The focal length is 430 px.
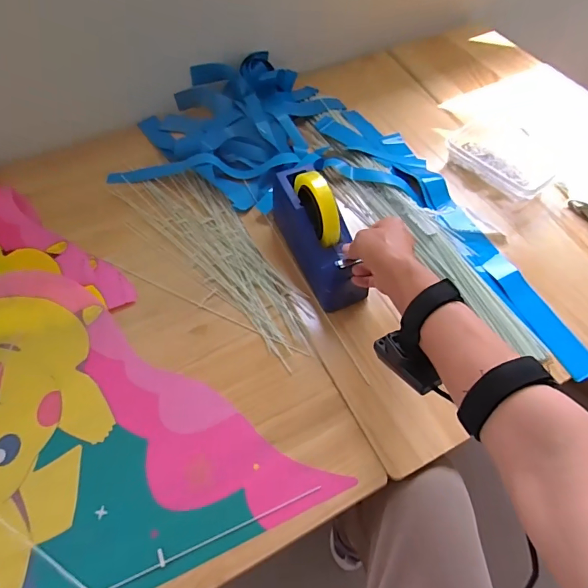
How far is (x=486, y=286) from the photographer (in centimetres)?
60.7

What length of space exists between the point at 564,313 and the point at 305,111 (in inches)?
22.57

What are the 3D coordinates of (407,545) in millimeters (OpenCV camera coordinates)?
(123, 272, 460)

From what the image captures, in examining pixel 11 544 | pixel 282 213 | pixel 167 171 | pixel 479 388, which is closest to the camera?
pixel 479 388

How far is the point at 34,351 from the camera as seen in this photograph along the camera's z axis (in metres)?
0.572

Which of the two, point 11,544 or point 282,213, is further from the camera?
point 282,213

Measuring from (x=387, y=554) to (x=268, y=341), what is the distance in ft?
0.935

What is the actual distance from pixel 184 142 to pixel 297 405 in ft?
1.645

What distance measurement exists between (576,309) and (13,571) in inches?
30.01

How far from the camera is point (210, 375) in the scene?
0.560m

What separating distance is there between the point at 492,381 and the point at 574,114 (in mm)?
793

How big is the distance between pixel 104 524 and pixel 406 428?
1.182ft

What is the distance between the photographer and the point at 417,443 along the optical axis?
509 mm

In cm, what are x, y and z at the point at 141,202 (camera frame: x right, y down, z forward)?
(-25.9, -15.6, 72.2)

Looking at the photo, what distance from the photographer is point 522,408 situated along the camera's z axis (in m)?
0.281

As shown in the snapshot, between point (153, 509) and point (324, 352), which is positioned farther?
point (324, 352)

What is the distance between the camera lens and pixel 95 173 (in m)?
0.762

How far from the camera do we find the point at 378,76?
87.3cm

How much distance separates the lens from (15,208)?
2.313 feet

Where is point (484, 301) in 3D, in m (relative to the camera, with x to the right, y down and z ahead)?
(0.269, 0.011, 0.601)

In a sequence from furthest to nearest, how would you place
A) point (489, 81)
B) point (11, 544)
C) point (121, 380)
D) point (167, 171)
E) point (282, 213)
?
point (489, 81) → point (167, 171) → point (282, 213) → point (121, 380) → point (11, 544)

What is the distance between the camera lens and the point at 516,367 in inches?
11.54

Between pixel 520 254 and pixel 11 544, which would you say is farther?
pixel 520 254
